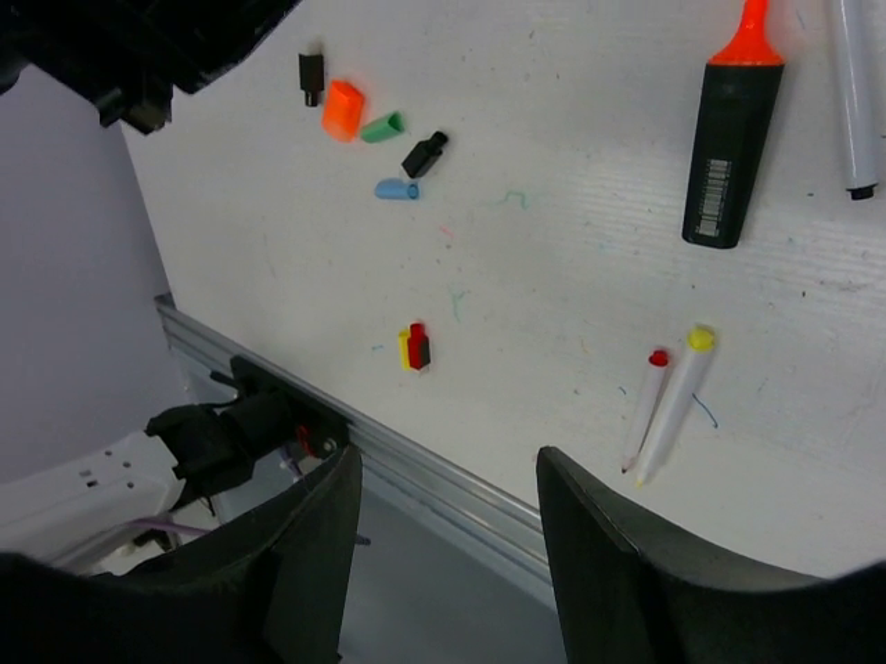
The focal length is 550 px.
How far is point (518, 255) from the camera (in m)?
0.321
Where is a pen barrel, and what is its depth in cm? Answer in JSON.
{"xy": [739, 96], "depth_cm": 20.4}
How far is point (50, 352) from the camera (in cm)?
66.3
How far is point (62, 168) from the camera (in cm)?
61.3
